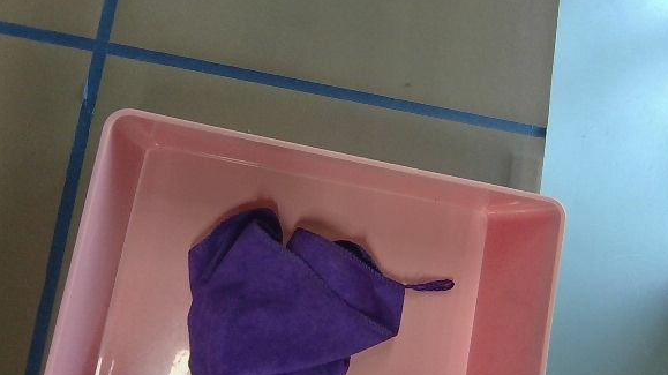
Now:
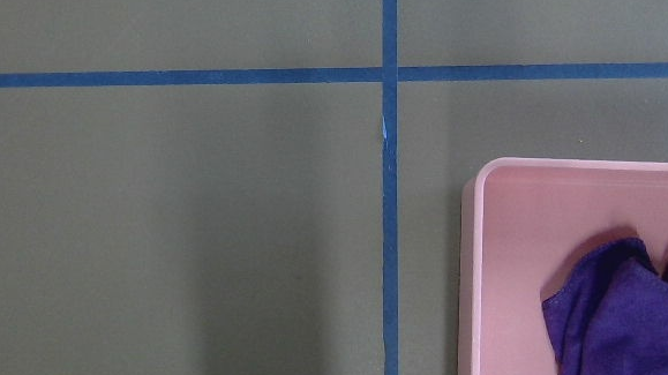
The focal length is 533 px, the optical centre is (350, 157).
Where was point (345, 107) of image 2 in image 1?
[54, 66]
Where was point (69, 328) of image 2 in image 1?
out of view
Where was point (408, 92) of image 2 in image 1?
[114, 65]
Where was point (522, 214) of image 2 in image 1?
[188, 179]
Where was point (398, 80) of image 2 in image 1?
[107, 53]
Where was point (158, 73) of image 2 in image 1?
out of view
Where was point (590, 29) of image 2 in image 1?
[271, 47]
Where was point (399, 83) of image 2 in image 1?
[107, 56]
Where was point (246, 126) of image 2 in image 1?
out of view
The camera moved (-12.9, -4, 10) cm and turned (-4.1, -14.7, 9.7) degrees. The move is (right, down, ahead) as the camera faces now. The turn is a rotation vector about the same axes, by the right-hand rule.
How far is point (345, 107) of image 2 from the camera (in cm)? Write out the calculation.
Match in image 1: (54, 66)
Lens distortion: small
Corrected for the turn = (54, 66) rotated by (4.1, 14.7, -9.7) degrees = (198, 73)
Disparity in x = 198 - 345 = -147 px
Pixels from centre = 198 - 350 = -152 px
Depth = (focal length * move right - pixels from centre * move ahead) / disparity = (533 * (-12.9) - (-152) * 10) / (-147) = (-6875.7 - (-1520)) / (-147) = -5355.7 / (-147) = 36.4 cm
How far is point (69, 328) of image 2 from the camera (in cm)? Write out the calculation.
Match in image 1: out of view, so can't triangulate
Depth: about 37.5 cm
